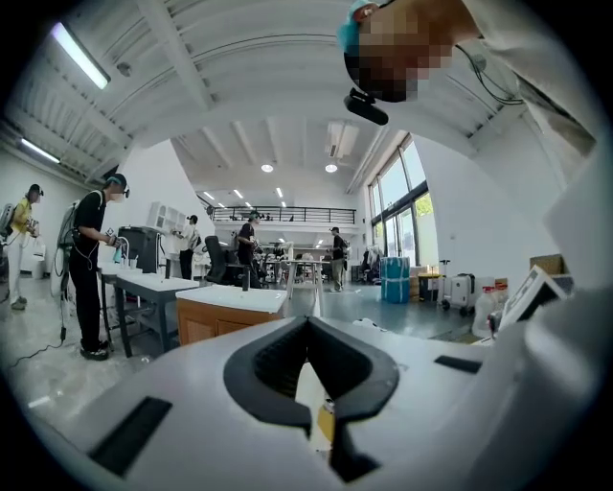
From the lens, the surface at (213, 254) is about 1696 mm away.
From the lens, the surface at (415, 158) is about 3172 mm away.
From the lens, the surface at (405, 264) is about 2491 mm away.
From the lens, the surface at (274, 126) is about 4446 mm away.
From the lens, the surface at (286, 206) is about 6600 mm away.
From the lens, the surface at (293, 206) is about 6603 mm away.
